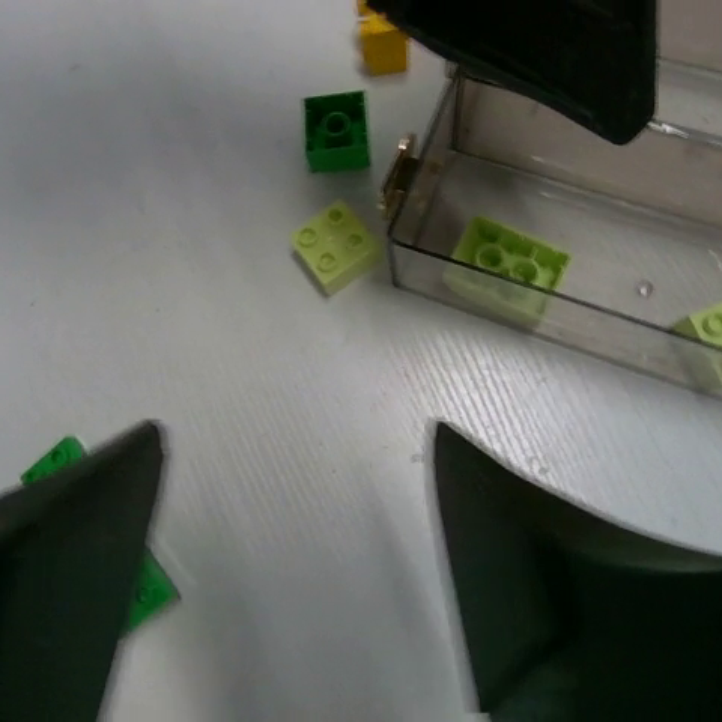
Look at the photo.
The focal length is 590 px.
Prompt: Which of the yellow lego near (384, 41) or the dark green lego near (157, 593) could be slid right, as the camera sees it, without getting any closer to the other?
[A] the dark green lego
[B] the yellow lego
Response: B

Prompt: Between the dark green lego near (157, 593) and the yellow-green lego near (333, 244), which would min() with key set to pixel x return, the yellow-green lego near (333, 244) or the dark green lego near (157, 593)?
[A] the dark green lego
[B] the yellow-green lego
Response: A

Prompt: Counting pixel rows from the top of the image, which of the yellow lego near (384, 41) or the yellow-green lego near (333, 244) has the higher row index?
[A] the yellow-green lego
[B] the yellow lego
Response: A

